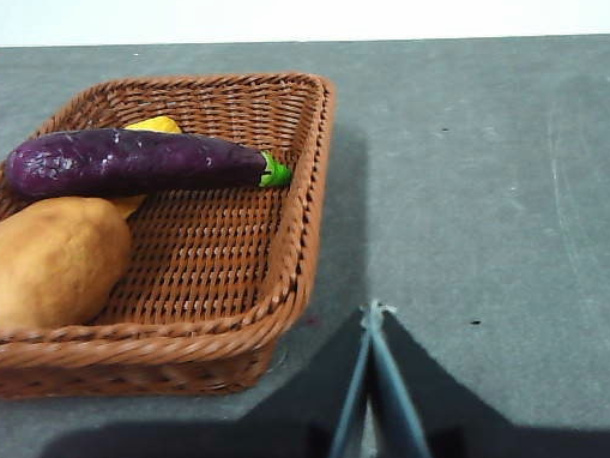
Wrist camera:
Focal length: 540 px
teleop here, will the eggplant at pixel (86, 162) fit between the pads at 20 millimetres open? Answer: no
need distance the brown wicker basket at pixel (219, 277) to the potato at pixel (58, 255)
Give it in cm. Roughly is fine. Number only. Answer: 8
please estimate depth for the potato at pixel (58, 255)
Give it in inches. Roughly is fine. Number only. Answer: 10
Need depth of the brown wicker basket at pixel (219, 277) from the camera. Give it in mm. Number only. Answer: 308
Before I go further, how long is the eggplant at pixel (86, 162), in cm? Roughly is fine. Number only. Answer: 15
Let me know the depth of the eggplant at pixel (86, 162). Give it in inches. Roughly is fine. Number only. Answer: 11
